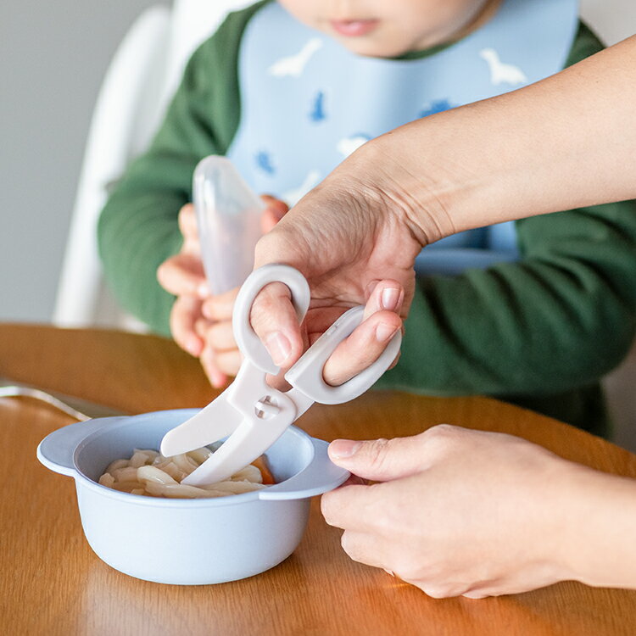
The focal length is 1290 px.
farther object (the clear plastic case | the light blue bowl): the clear plastic case
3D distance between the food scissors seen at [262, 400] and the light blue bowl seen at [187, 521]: 6.9 cm
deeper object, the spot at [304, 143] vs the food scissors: the spot at [304, 143]
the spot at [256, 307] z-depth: 57.7 cm
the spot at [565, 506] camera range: 53.4 cm
